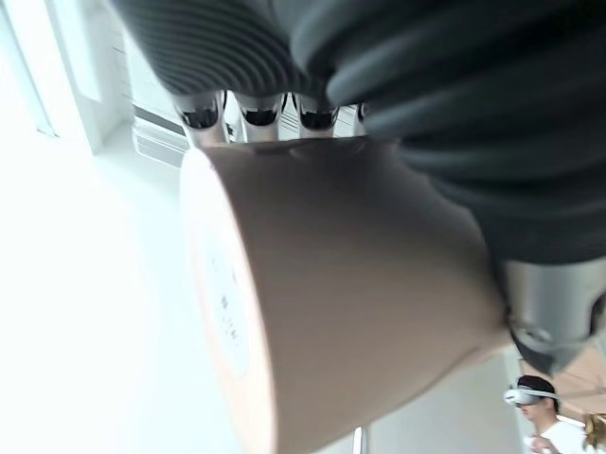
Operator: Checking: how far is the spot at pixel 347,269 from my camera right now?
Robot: The spot at pixel 347,269 sits about 7.7 centimetres away.
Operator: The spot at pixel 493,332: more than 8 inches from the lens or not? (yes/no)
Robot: no
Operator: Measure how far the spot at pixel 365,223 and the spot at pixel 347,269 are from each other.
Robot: They're about 1.4 centimetres apart.
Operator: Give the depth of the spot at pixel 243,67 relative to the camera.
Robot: Somewhere near 8.3 centimetres.
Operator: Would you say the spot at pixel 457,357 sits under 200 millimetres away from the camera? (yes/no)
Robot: yes
